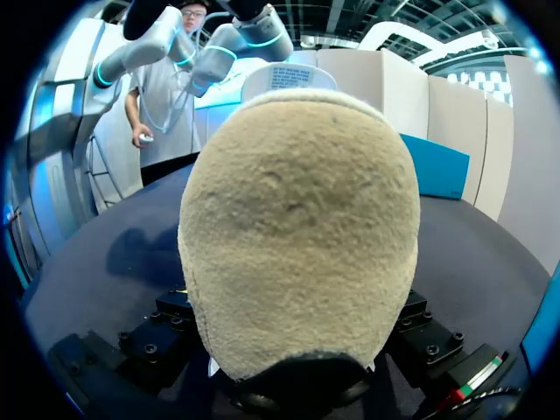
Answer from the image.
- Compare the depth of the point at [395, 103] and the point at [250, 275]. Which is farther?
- The point at [395, 103] is more distant.
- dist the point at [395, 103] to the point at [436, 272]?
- Approximately 1.84 meters.
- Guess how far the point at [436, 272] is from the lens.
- I'd estimate 0.15 meters.
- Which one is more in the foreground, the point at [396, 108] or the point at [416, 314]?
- The nearer one is the point at [416, 314].
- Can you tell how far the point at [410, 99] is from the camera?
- It's about 1.33 meters away.
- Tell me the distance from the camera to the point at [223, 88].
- The camera is 1.46 meters from the point at [223, 88].
